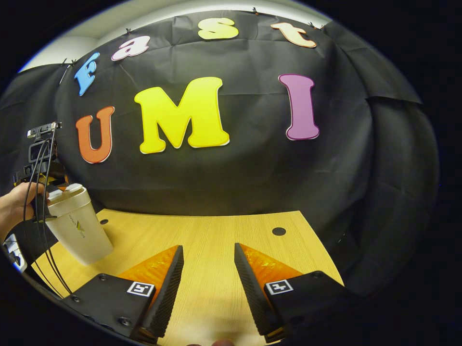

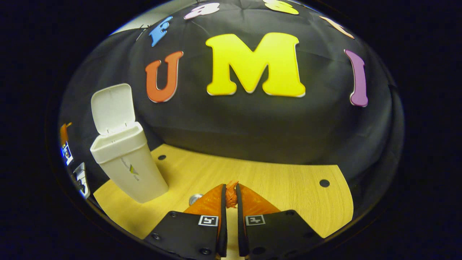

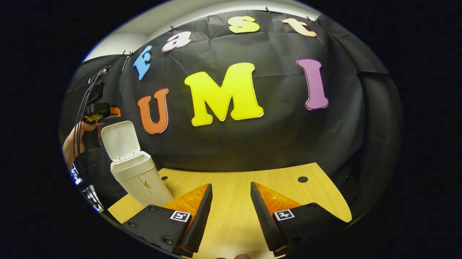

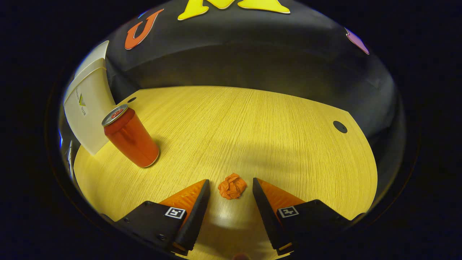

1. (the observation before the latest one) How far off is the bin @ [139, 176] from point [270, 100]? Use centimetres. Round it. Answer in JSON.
{"result_cm": 68}
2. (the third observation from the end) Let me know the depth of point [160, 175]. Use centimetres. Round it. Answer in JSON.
{"result_cm": 34}
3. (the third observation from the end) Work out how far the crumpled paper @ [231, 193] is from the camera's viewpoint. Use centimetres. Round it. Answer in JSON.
{"result_cm": 10}
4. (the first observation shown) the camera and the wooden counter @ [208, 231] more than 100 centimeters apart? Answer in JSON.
{"result": false}
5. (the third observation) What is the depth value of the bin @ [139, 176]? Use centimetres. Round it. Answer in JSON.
{"result_cm": 32}
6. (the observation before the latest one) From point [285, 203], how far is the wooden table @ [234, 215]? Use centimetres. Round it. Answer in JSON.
{"result_cm": 40}
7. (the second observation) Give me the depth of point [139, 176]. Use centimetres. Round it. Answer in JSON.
{"result_cm": 27}
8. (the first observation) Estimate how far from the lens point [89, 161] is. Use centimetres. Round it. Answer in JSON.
{"result_cm": 55}
